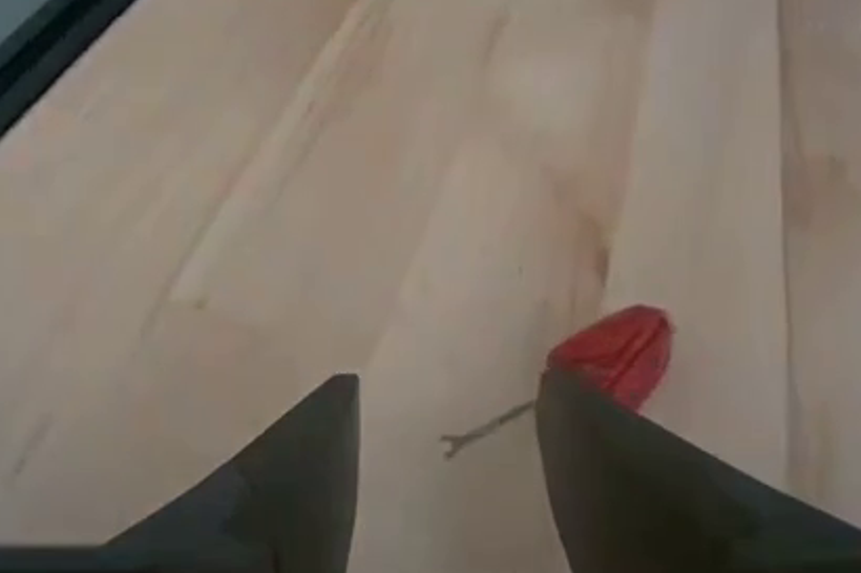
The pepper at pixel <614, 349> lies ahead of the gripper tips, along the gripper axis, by 0.033 m.
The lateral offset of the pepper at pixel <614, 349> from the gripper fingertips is 0.036 m to the right.
